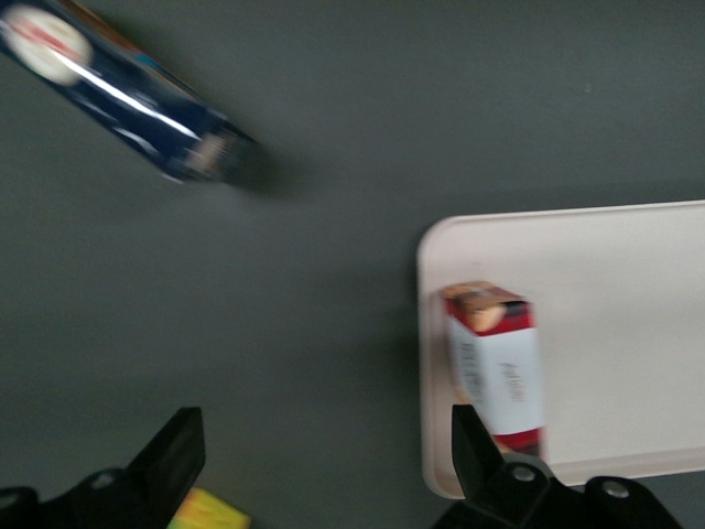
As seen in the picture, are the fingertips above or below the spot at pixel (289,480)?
above

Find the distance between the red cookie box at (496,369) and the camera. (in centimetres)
27.4

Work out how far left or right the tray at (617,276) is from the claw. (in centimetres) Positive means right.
24.3

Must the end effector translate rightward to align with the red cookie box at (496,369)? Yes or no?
yes

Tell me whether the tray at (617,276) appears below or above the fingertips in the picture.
above

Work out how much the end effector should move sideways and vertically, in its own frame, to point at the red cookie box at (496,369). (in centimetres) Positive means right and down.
(10.3, 3.0)

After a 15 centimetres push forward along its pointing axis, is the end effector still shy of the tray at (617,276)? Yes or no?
yes

